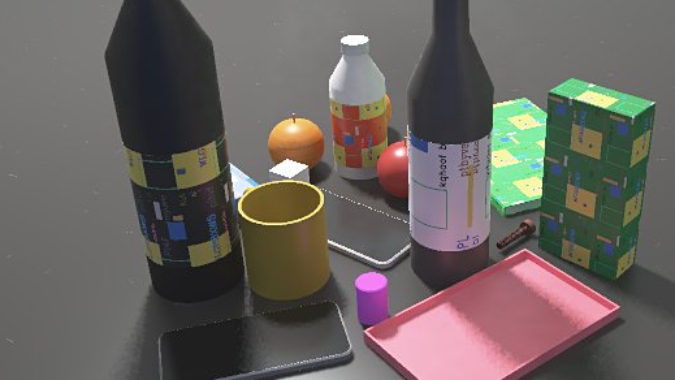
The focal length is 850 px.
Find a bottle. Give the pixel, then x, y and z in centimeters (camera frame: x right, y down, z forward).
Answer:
(449, 137), at (9.5, -4.5, 71.6)

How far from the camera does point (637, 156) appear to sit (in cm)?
73.0

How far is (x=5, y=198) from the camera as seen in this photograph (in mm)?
993

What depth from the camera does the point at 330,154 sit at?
1.04 metres

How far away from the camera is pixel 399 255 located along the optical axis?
32.83 inches

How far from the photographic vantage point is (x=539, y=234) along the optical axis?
2.729 feet

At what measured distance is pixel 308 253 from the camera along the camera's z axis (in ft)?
2.55

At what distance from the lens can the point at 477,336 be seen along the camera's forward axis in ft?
2.39

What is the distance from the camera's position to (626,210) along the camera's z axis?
750 mm

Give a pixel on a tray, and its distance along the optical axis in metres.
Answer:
(489, 329), 0.733 metres

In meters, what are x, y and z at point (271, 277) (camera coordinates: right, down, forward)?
(-0.060, 0.080, 0.785)

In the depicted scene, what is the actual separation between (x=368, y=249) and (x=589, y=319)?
8.88 inches

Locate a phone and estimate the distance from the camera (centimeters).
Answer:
[251, 348], 72.8 centimeters

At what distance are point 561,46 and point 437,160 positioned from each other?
65.8cm

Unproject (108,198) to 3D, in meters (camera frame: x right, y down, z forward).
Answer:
(-0.256, 0.009, 0.978)

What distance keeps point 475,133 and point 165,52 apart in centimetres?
26.2

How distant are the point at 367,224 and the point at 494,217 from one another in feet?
0.45
